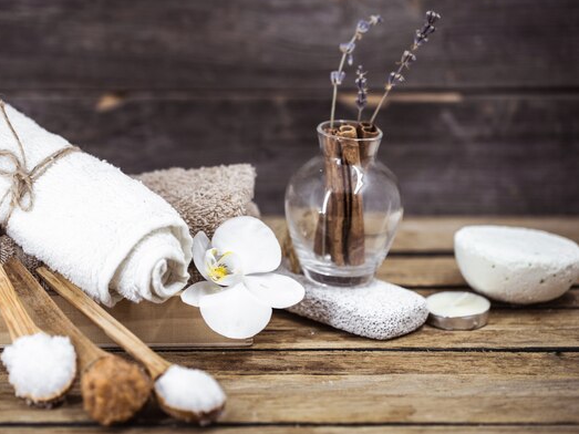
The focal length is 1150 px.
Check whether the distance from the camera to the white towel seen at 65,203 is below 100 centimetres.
Yes
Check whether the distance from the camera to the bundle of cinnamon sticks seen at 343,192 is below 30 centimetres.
No
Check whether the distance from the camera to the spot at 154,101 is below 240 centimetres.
Yes
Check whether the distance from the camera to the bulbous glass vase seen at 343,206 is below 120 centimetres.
Yes
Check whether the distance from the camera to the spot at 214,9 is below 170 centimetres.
Yes
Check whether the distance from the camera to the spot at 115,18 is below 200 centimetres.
Yes
